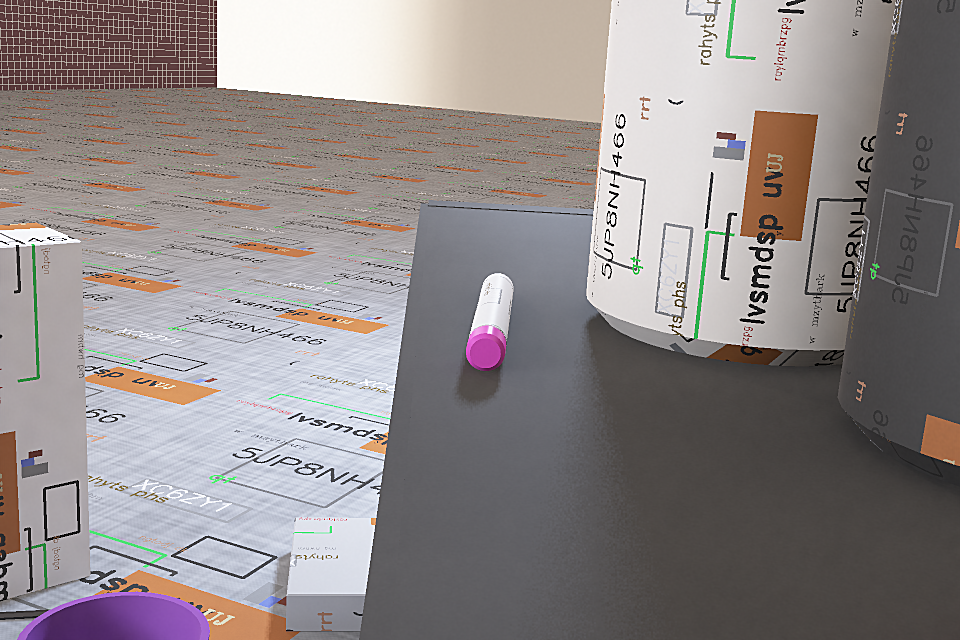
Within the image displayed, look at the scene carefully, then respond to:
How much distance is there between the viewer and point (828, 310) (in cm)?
27.3

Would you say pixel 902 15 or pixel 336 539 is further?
pixel 336 539

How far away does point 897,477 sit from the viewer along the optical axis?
21.0cm

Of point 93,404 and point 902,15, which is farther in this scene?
point 93,404

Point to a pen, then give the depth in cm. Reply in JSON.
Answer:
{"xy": [491, 324], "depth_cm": 26.7}

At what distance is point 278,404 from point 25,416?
0.37 metres

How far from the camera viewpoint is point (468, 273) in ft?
1.21

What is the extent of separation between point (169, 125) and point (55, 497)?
3.05 m

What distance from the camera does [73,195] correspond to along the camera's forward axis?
79.54 inches

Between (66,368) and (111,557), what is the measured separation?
13.4 centimetres

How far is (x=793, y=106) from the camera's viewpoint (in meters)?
0.26

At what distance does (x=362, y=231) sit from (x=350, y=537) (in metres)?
1.21

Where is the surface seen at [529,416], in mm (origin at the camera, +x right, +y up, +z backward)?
(10, -20, -231)

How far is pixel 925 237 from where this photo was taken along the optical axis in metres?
0.20

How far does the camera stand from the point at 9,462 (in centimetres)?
60.1

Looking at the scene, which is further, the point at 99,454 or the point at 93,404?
the point at 93,404

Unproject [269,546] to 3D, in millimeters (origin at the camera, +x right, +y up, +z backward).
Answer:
(-133, -144, -702)

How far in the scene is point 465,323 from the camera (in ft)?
1.00
